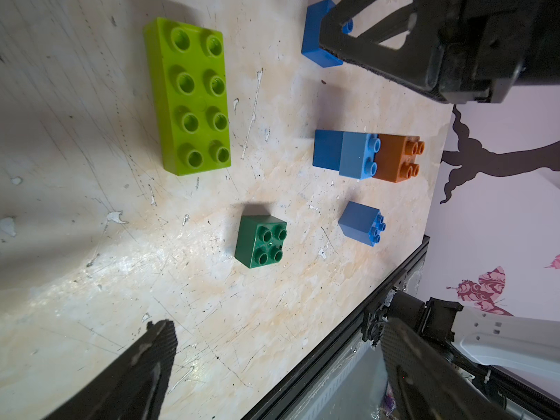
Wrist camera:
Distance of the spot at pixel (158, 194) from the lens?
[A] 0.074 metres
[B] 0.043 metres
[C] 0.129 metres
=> C
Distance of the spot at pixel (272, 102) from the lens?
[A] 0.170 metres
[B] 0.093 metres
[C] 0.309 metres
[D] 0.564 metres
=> A
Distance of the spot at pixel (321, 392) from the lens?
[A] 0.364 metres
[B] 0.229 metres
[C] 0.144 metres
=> A
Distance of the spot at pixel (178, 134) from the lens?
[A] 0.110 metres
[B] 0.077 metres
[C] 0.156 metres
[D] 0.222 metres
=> A
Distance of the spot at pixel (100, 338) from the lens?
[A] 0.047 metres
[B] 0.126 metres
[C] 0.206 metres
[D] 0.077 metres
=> B
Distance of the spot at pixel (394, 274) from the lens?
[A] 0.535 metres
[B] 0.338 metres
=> A
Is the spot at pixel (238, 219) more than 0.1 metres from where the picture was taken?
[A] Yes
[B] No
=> A
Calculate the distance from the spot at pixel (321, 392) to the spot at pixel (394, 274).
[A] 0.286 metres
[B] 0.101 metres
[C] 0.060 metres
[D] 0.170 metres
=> A
